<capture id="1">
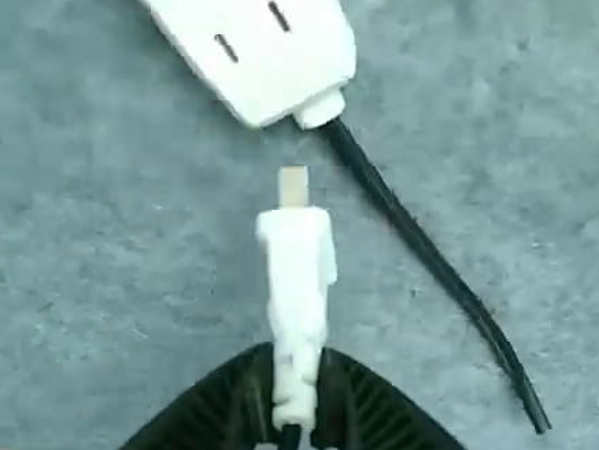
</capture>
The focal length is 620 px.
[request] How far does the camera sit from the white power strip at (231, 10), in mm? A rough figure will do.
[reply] ~127 millimeters.
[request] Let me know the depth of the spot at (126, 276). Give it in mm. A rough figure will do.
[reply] ~178 millimeters.
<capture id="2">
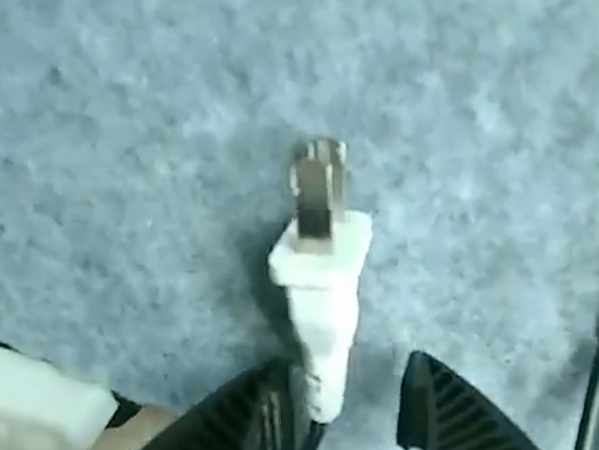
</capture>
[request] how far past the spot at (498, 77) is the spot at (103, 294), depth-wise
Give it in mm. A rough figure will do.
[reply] ~31 millimeters.
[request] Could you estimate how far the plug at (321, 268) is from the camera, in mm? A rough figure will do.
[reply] ~105 millimeters.
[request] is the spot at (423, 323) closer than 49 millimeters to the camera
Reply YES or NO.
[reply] NO.
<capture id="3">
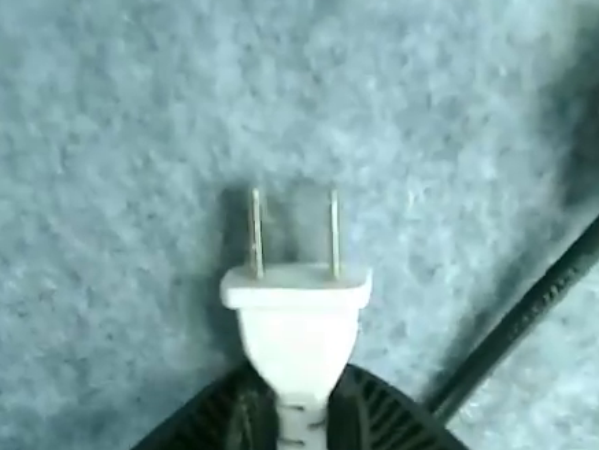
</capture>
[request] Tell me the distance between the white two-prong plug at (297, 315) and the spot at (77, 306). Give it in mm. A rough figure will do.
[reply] ~38 millimeters.
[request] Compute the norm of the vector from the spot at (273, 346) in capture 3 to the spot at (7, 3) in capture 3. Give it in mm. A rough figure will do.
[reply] ~61 millimeters.
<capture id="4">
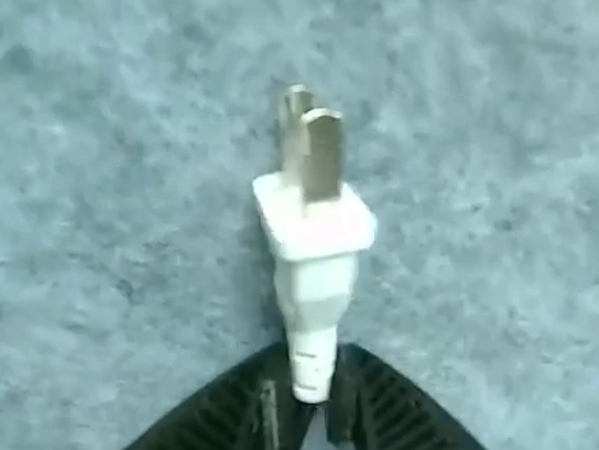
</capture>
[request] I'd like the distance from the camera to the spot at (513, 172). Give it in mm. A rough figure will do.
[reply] ~91 millimeters.
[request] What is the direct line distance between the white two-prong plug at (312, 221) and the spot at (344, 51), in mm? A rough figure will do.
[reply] ~24 millimeters.
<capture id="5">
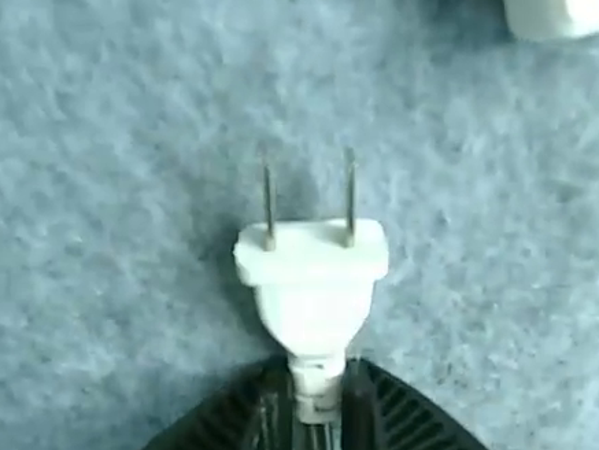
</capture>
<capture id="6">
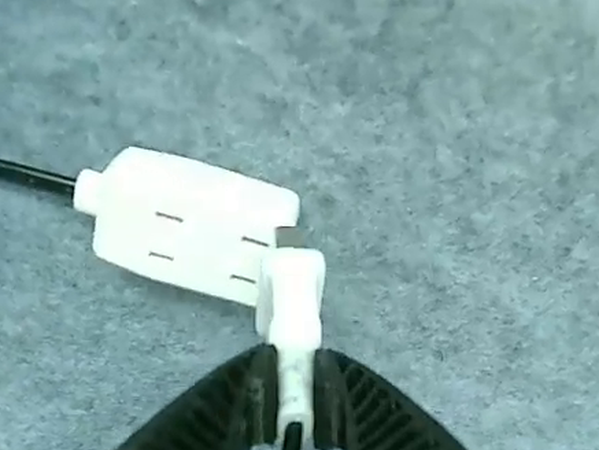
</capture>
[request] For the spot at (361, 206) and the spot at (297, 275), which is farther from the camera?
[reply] The spot at (361, 206).
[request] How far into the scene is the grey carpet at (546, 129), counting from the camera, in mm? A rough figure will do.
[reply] ~156 millimeters.
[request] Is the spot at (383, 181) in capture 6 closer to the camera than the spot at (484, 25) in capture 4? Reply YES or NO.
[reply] NO.
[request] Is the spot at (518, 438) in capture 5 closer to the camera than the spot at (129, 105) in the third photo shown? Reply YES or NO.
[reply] NO.
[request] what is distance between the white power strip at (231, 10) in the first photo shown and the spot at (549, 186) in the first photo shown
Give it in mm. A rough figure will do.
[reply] ~87 millimeters.
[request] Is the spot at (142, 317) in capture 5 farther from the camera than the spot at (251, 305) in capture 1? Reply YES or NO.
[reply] NO.
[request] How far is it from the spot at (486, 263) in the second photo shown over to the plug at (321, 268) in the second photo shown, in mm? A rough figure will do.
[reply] ~32 millimeters.
